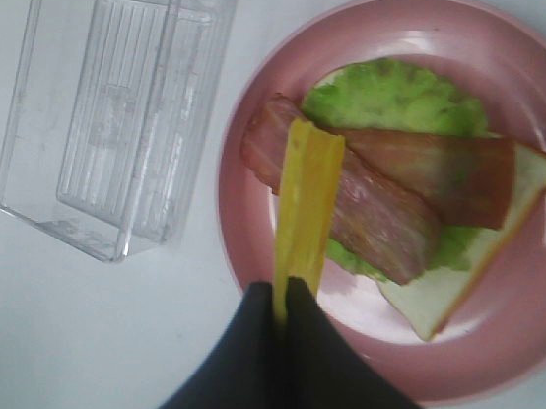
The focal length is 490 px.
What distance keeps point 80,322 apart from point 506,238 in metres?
0.323

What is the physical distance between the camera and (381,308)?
0.284 m

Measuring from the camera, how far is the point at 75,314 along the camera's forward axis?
40.6 cm

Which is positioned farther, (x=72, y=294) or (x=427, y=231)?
(x=72, y=294)

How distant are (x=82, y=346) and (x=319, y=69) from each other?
288 millimetres

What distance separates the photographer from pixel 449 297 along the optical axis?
251mm

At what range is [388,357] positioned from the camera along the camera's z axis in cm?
27.6

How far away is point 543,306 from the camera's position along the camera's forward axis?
0.785ft

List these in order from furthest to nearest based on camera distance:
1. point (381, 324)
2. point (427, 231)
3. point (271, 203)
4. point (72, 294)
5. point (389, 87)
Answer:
point (72, 294), point (271, 203), point (381, 324), point (389, 87), point (427, 231)

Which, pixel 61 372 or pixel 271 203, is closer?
pixel 271 203

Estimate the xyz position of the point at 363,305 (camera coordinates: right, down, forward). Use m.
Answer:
(0.052, 0.058, 0.289)

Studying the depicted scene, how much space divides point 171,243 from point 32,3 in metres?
0.204

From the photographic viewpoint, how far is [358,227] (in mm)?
258

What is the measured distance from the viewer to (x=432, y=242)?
24.1cm

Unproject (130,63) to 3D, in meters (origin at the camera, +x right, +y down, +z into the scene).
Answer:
(-0.110, -0.109, 0.377)

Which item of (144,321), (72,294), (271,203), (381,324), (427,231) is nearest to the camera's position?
(427,231)

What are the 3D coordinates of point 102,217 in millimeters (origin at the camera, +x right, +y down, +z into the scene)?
(-136, 10, 392)

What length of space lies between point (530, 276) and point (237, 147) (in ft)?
0.580

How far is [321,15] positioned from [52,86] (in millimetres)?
254

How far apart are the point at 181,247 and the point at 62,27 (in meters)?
0.216

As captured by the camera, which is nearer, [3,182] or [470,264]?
[470,264]

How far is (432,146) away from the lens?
0.248 meters

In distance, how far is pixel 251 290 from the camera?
4.39 inches
